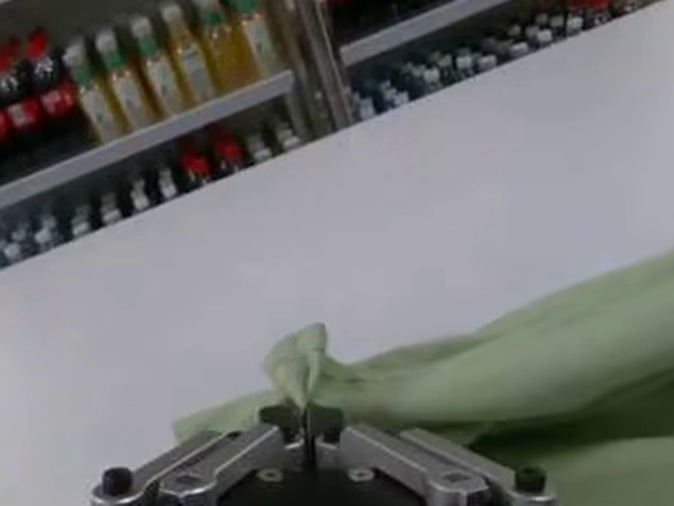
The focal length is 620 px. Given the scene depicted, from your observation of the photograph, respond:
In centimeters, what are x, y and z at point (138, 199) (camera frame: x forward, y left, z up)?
(133.6, 43.9, 11.8)

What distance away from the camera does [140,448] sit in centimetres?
33.2

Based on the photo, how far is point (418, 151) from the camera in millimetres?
565

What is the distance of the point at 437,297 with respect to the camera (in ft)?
1.24

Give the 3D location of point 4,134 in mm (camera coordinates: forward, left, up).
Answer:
(1180, 666, 237)

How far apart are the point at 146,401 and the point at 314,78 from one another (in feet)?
3.29

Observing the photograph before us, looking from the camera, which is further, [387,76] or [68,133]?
[387,76]

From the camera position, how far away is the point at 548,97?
22.97 inches

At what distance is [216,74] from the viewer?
4.206 feet

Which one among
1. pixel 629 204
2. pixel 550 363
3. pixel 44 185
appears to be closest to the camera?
pixel 550 363

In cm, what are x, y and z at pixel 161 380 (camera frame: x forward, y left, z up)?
(38.0, 11.1, -8.0)

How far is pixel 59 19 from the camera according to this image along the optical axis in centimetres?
140.1

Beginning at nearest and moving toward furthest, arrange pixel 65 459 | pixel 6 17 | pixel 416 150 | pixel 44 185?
pixel 65 459, pixel 416 150, pixel 44 185, pixel 6 17

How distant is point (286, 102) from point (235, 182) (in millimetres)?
890

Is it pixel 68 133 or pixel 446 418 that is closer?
pixel 446 418

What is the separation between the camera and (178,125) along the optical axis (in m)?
1.26

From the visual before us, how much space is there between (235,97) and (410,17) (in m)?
0.41

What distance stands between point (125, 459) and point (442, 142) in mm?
378

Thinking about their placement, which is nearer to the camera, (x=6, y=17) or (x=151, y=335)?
(x=151, y=335)

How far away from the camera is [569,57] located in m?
0.66

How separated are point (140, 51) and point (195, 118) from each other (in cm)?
16.9

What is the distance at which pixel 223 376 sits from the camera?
0.37 meters

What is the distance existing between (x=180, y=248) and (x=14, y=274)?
0.19 m
